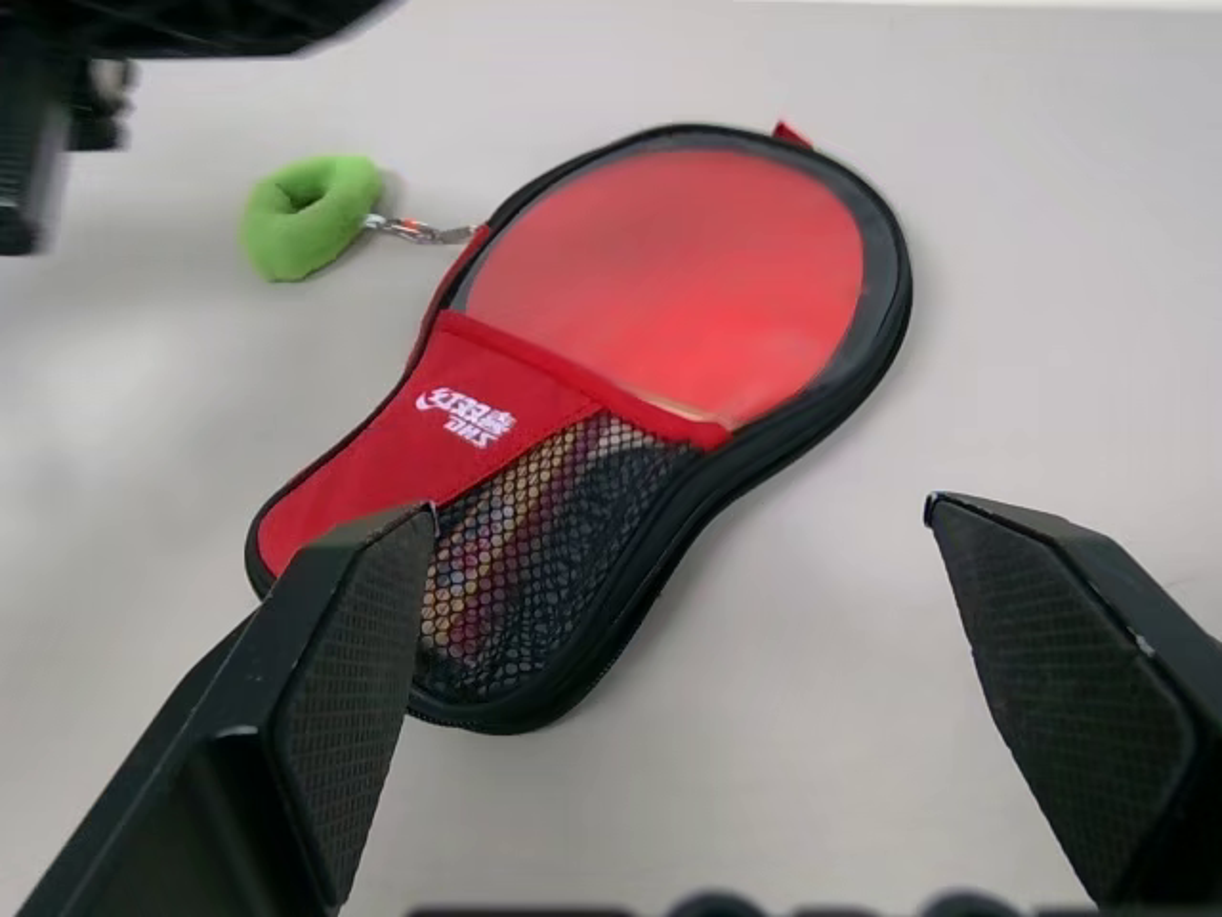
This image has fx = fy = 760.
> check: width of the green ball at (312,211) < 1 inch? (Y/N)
N
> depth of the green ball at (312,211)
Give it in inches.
13.1 inches
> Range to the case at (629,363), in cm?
26.3 centimeters
